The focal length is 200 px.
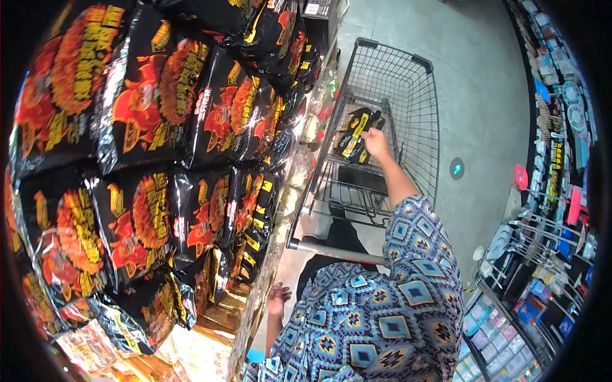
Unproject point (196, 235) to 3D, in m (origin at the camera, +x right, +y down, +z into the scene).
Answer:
(-0.190, 0.079, 0.306)

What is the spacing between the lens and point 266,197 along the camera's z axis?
50.9 cm

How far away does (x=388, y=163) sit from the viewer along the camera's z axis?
0.51m

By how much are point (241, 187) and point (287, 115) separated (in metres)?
0.22

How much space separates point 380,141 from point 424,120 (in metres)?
0.28

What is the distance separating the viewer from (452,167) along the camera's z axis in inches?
47.32

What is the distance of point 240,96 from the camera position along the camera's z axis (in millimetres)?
292

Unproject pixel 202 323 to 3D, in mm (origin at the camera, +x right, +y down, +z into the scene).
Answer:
(-267, 352, 379)

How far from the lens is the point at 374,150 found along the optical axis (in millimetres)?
554

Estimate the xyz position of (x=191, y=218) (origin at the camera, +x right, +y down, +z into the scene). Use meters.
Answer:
(-0.186, 0.046, 0.284)

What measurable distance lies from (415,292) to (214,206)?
0.35 metres

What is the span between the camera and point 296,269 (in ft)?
4.98

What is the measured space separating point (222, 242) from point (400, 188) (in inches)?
17.96

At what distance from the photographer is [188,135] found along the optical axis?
0.798 ft

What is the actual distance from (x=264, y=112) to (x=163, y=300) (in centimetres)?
43.6

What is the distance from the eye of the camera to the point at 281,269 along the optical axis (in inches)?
58.73

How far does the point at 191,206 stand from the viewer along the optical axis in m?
0.28

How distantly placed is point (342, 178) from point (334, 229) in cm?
26.8
